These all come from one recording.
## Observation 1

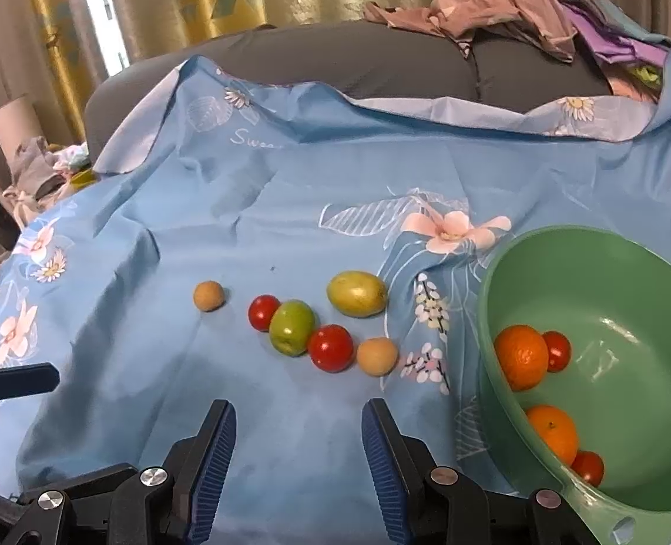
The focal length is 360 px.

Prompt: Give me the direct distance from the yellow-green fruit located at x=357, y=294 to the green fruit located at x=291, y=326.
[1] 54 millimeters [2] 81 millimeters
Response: 1

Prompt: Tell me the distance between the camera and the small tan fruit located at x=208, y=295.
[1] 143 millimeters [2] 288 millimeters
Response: 2

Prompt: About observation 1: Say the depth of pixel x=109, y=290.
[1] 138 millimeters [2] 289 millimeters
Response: 2

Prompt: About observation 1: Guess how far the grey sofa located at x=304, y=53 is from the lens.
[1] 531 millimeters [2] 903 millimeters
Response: 1

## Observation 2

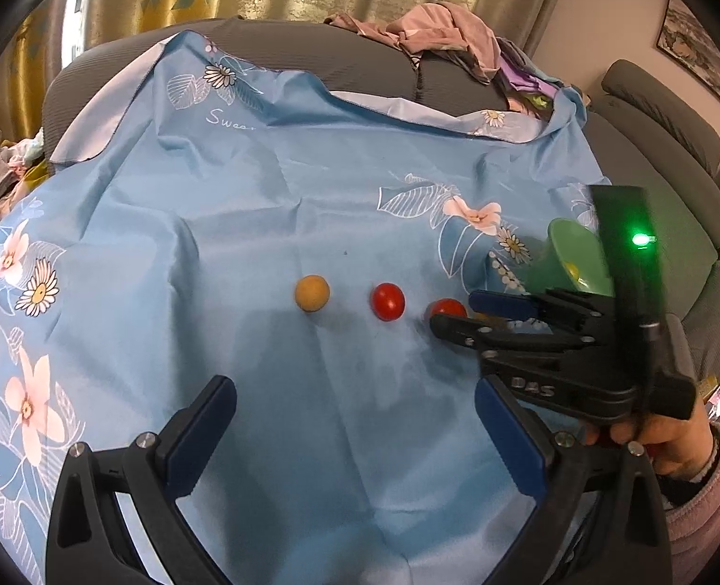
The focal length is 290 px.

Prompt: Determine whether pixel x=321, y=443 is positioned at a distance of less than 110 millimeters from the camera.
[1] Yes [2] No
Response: 2

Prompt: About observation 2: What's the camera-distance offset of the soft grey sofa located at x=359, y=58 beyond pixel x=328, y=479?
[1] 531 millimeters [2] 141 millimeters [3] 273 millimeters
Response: 3

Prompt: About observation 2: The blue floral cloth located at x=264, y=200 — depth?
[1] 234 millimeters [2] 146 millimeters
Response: 1

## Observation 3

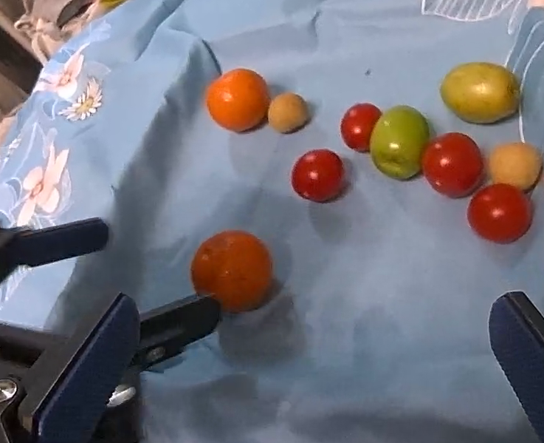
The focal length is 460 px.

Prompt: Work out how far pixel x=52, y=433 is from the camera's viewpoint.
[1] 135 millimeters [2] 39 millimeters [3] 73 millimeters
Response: 3

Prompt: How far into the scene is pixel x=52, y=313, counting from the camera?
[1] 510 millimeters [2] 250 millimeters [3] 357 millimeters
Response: 2

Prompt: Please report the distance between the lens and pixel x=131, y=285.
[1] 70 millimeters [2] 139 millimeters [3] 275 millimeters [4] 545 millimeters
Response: 3

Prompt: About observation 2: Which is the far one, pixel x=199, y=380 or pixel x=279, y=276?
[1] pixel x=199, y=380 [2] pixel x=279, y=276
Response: 2

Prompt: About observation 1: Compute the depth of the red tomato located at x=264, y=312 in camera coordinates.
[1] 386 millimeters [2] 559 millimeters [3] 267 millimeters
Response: 3

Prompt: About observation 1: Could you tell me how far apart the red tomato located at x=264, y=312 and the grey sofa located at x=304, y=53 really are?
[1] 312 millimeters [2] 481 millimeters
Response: 2

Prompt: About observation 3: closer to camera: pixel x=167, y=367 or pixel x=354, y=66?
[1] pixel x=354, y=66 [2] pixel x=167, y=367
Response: 2

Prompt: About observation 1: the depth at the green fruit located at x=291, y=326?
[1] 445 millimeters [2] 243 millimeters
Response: 2

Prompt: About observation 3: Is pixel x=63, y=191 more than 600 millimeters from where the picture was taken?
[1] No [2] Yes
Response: 1

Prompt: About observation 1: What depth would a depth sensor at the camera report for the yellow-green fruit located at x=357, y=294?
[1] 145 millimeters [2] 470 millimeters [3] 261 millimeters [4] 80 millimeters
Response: 3

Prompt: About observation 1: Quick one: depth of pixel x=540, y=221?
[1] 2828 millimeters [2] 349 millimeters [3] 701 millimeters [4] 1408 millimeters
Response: 2

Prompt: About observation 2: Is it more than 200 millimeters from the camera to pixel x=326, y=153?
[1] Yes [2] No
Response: 1

